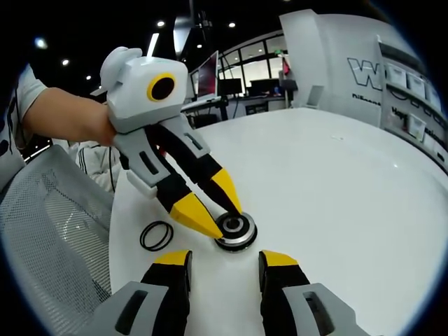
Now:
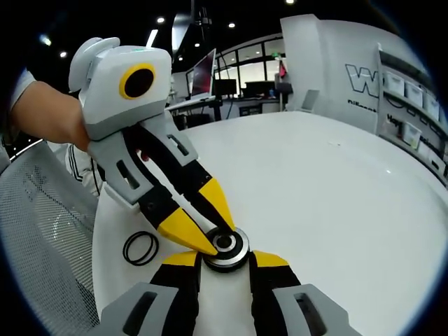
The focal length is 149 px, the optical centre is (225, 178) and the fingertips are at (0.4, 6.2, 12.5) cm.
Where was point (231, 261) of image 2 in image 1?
[238, 240]
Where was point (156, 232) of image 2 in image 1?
[170, 220]
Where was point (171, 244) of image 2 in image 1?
[184, 230]
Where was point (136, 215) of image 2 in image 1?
[152, 201]
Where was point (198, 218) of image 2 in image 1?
[208, 203]
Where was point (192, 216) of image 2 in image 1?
[202, 201]
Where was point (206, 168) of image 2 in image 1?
[217, 161]
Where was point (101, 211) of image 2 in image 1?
[117, 204]
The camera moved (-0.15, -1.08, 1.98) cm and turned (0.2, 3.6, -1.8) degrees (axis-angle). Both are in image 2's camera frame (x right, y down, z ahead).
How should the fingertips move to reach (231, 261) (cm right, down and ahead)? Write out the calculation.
Same point in image 1: (238, 240)
Lens distortion: too large to triangulate
Depth by eye ≈ 10.2 cm
Right of the camera ≈ 0.4 cm
Down from the camera ≈ 6.4 cm
Offset = (right, down, depth) − fingertips = (0.4, 6.4, 10.2) − (0.4, 6.2, 12.5) = (0.0, 0.2, -2.3) cm
Would closing now pinch that exact spot? yes
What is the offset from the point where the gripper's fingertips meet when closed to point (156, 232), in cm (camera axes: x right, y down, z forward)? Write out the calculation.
Same point in image 1: (170, 220)
Lens distortion: too large to triangulate
Depth by eye ≈ 15.2 cm
Right of the camera ≈ -8.1 cm
Down from the camera ≈ 6.3 cm
Offset = (right, down, depth) − fingertips = (-8.1, 6.3, 15.2) − (0.4, 6.2, 12.5) = (-8.5, 0.1, 2.7) cm
Would closing now pinch that exact spot? no
